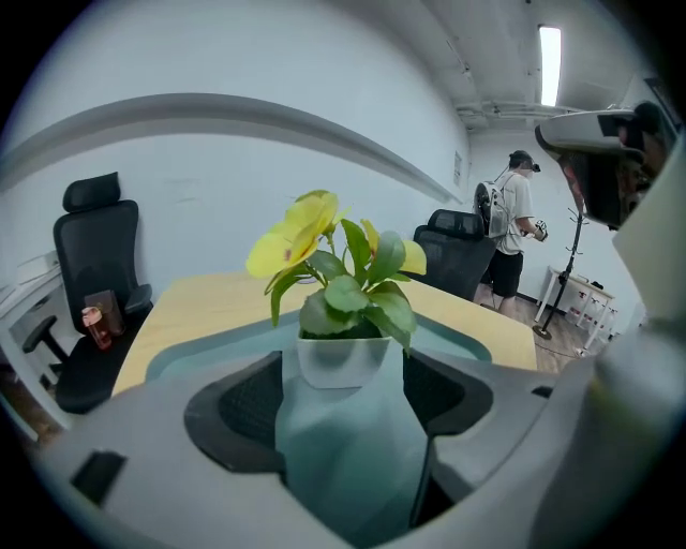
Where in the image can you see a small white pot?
(341, 360)

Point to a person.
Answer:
[512, 232]

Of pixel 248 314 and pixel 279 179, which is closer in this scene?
pixel 248 314

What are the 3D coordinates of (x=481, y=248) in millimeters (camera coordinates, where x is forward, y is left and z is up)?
(821, -831, 151)

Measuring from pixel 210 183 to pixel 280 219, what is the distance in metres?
0.464

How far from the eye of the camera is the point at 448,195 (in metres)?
2.486

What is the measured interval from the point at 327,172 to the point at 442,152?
1.908 metres

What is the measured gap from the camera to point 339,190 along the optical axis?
119.2 cm

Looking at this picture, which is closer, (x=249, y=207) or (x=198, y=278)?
(x=198, y=278)

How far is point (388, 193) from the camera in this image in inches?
61.24

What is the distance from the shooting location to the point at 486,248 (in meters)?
0.805

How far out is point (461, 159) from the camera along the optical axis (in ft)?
7.601

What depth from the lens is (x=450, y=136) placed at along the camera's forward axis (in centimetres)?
185.6

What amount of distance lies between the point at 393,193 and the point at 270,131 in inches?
51.05

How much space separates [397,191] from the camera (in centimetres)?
162.9

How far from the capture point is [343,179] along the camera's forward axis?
118.0 centimetres

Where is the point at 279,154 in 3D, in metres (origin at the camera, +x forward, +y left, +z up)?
(0.836, 0.416, 0.734)

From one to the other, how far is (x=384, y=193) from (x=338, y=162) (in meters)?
0.611

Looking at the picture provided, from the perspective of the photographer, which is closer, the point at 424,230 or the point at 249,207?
the point at 249,207
